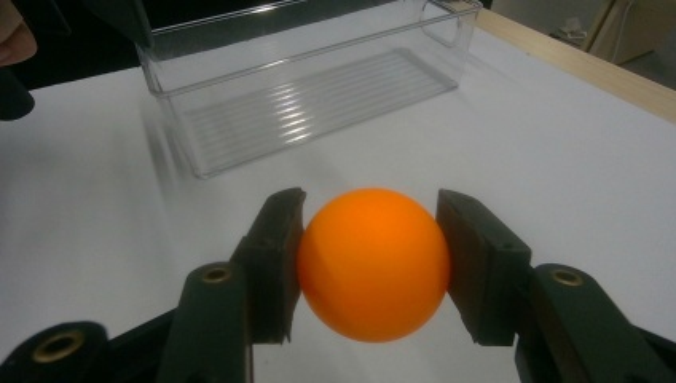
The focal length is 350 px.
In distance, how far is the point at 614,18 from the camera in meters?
1.343

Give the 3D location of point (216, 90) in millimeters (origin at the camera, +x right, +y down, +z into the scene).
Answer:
(-77, -64, 219)

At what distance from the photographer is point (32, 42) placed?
0.177 m

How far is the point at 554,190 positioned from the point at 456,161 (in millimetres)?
68

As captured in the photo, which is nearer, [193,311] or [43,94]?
[193,311]

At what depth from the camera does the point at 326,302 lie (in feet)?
0.243

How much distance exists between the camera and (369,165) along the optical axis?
0.861 feet

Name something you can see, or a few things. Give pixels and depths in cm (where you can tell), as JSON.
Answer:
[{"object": "orange ball", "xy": [372, 264], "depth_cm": 6.5}, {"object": "clear plastic box", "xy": [303, 88]}]

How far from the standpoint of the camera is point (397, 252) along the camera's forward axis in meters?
0.065

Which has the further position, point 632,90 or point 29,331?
point 632,90

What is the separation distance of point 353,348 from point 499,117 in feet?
0.756

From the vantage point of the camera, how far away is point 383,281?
0.211ft

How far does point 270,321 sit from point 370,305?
0.021m

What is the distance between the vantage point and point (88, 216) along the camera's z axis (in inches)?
9.32

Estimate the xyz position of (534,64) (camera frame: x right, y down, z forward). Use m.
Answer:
(0.205, -0.131, 0.356)

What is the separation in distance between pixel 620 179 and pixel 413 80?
17.0 centimetres

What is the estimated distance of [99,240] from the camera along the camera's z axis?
0.223 m

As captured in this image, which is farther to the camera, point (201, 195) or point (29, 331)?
point (201, 195)
